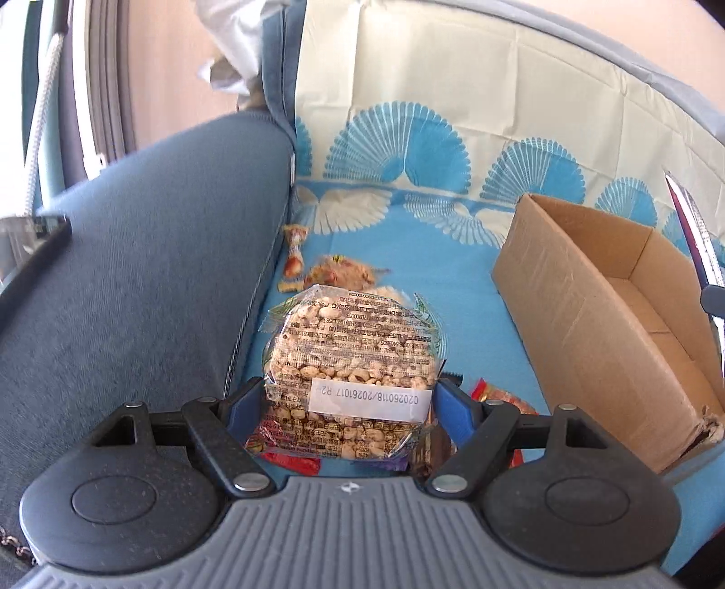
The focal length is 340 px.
I'd like the distance from the camera to the spot at (269, 147). I need it in inches. No need to be exact. about 16 inches
How far is the spot at (105, 112) away from the spot at (221, 338), in inches? No need to be exact. about 29 inches
please estimate depth for the spot at (364, 262)
I need it in inches. No need to be exact. about 17 inches
Please give distance of the spot at (199, 565) from the spot at (269, 147). I need it in inches. No need to be exact. about 18 inches
What's the depth of the spot at (410, 371) in this frame, in inches? No need to be exact. about 5 inches
Can you estimate how far the spot at (315, 484) is from the spot at (364, 262), in inches? No need to be exact. about 15 inches
